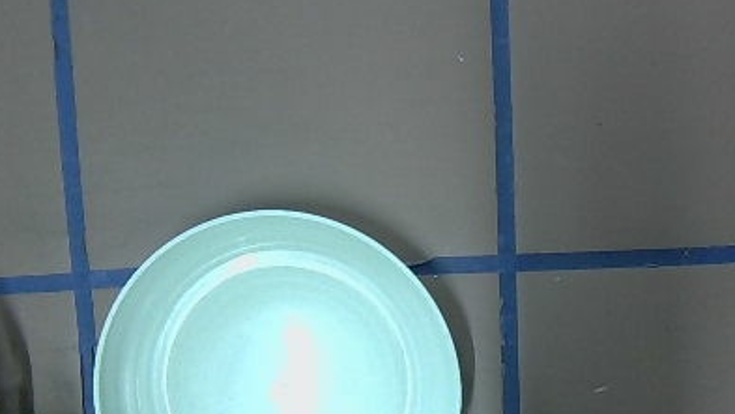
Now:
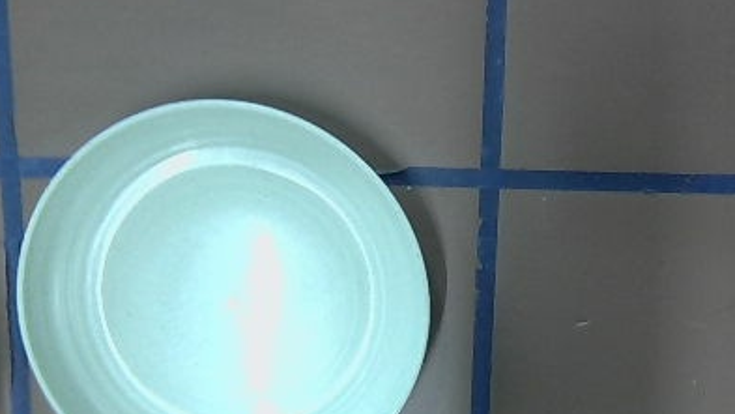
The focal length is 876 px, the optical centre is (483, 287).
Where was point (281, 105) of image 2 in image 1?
[318, 211]
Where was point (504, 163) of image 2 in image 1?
[519, 249]
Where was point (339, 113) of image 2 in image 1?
[370, 214]
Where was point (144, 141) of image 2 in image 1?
[201, 250]
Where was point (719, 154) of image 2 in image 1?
[713, 227]
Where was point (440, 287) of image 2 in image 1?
[469, 363]
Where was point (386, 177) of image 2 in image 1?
[414, 267]
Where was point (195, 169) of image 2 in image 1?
[246, 272]
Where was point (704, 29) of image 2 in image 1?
[690, 118]
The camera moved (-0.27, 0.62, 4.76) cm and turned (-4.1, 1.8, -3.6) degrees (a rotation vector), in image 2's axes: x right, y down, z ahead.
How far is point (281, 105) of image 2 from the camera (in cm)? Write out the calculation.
Match in image 1: (318, 211)
Lens distortion: small
With the camera's turn undone = (318, 211) rotated by (4.1, -1.8, 3.6) degrees = (295, 135)
Shift in y = 135 - 105 = 30 px
Pixels from centre = 135 - 287 = -152 px
Depth = (focal length · move down - pixels from centre · move ahead) / shift = (876 · 0.62 - (-152) · 4.76) / 30 = (543.12 - (-723.52)) / 30 = 1266.64 / 30 = 42.2 cm
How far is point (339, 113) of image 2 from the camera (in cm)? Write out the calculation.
Match in image 1: (370, 214)
Lens distortion: small
With the camera's turn undone = (370, 214) rotated by (4.1, -1.8, 3.6) degrees = (348, 142)
Shift in y = 142 - 113 = 29 px
Pixels from centre = 142 - 287 = -145 px
Depth = (focal length · move down - pixels from centre · move ahead) / shift = (876 · 0.62 - (-145) · 4.76) / 29 = (543.12 - (-690.2)) / 29 = 1233.32 / 29 = 42.5 cm
